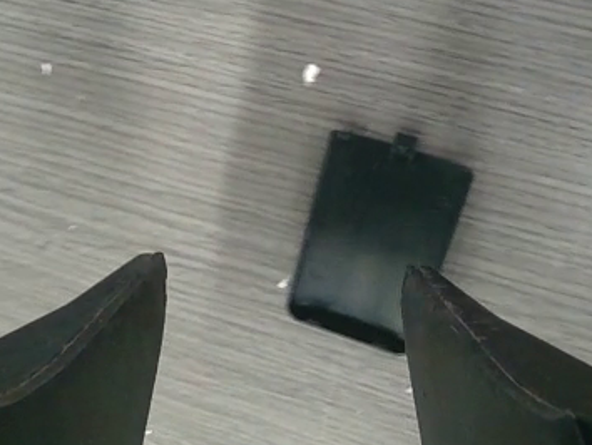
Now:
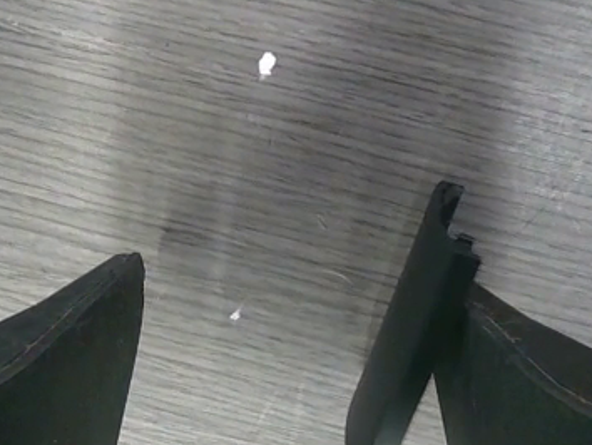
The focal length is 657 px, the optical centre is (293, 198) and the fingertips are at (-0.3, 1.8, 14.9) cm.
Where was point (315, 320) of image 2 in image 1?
[350, 290]
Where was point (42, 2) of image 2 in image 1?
[137, 25]
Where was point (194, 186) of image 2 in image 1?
[251, 173]
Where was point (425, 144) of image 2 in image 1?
[439, 139]
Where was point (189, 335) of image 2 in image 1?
[244, 300]
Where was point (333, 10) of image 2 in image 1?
[363, 30]
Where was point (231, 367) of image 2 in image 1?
[278, 329]
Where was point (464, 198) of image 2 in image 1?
[472, 184]
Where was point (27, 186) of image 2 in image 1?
[118, 172]
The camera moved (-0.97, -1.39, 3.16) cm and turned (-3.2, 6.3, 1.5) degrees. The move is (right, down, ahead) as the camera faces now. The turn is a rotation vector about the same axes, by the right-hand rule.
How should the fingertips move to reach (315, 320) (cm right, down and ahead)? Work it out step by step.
Same point in image 1: (350, 290)
Lens distortion: small
Corrected for the turn = (350, 290) rotated by (3.2, -6.3, -1.5) degrees = (279, 252)
Parallax in y = 252 - 320 = -68 px
Pixels from centre = 252 - 198 = 54 px
Depth = (focal length * move down - pixels from centre * move ahead) / parallax = (657 * (-1.39) - 54 * 3.16) / (-68) = (-913.23 - 170.64) / (-68) = -1083.87 / (-68) = 15.9 cm
Right of the camera = (x - centre x) * depth / focal length = (315 - 293) * 15.9 / 657 = 0.5 cm
Down from the camera = (y - centre y) * depth / focal length = (320 - 198) * 15.9 / 657 = 3.0 cm
Offset = (right, down, depth) - fingertips = (0.5, 3.0, 15.9) - (-0.3, 1.8, 14.9) = (0.8, 1.2, 1.0) cm
Between the fingers? maybe
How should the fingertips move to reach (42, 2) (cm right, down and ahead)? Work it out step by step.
Same point in image 1: (137, 25)
Lens distortion: small
Corrected for the turn = (137, 25) rotated by (3.2, -6.3, -1.5) degrees = (50, -16)
Parallax in y = -16 - 2 = -18 px
Pixels from centre = -16 - 198 = -214 px
Depth = (focal length * move down - pixels from centre * move ahead) / parallax = (657 * (-1.39) - (-214) * 3.16) / (-18) = (-913.23 - (-676.24)) / (-18) = -236.99 / (-18) = 13.2 cm
Right of the camera = (x - centre x) * depth / focal length = (42 - 293) * 13.2 / 657 = -5.0 cm
Down from the camera = (y - centre y) * depth / focal length = (2 - 198) * 13.2 / 657 = -3.9 cm
Offset = (right, down, depth) - fingertips = (-5.0, -3.9, 13.2) - (-0.3, 1.8, 14.9) = (-4.7, -5.7, -1.7) cm
Between the fingers? no
